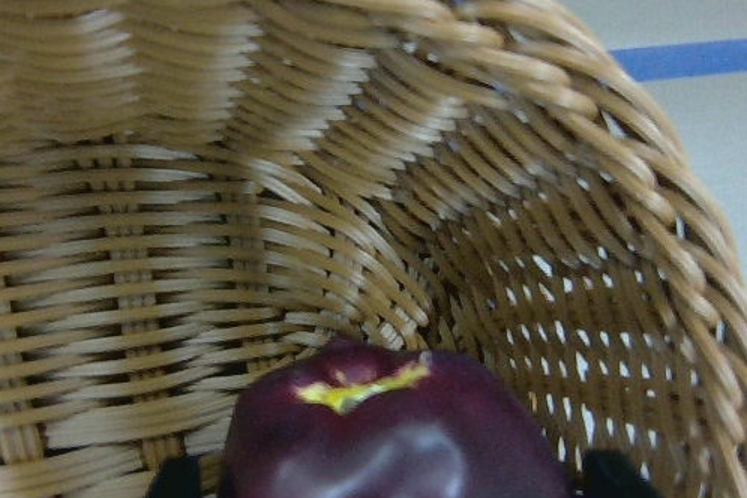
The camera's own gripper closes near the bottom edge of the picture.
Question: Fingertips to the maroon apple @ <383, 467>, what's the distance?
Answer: 39 millimetres

